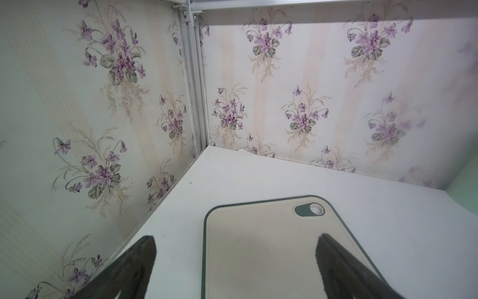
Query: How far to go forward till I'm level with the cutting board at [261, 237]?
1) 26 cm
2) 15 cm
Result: 2
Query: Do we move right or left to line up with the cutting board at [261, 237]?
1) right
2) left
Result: 1
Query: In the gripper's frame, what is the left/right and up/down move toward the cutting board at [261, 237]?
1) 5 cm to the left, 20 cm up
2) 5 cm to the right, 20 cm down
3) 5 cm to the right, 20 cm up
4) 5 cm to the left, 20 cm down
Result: 2
